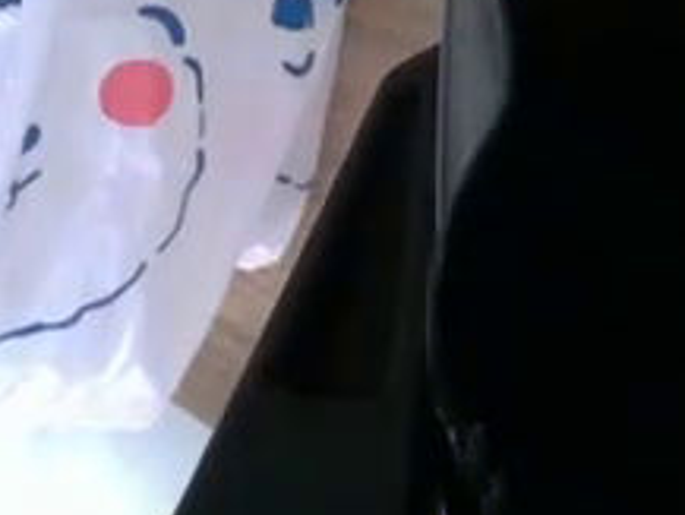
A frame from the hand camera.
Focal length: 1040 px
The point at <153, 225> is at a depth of 9.2 in.
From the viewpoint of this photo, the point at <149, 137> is 8.6 in away.
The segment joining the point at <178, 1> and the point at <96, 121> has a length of 1.1 in.
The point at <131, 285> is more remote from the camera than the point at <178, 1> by 1.3 in.
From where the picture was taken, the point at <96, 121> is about 8.1 in away.
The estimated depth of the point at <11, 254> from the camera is 8.1 in.
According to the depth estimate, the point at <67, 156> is 8.1 in from the camera.
